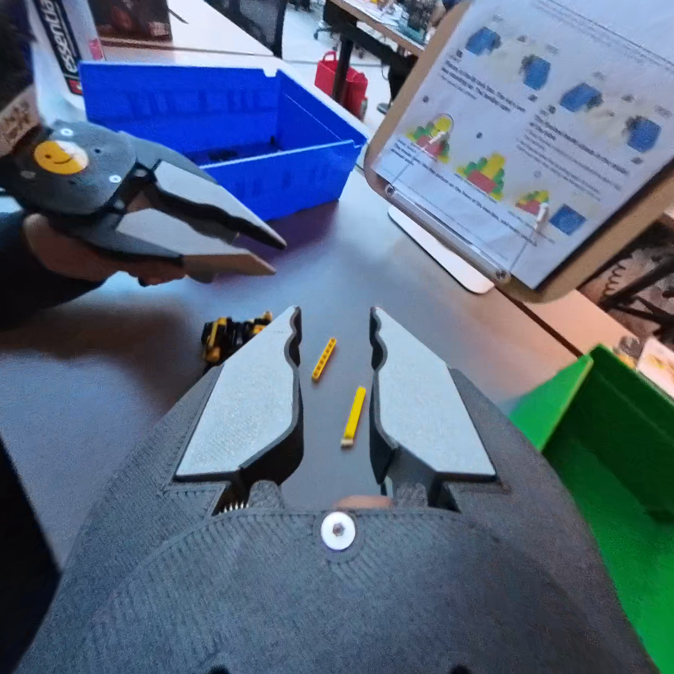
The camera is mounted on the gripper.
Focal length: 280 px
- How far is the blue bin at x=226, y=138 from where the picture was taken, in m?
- 0.470 meters
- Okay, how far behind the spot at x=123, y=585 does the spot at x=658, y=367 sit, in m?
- 0.349 meters
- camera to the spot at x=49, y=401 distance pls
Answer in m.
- 0.230 meters
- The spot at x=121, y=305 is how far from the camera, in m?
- 0.289 meters
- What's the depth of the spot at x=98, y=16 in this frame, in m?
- 0.544 meters
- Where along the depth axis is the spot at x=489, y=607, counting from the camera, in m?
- 0.041 meters
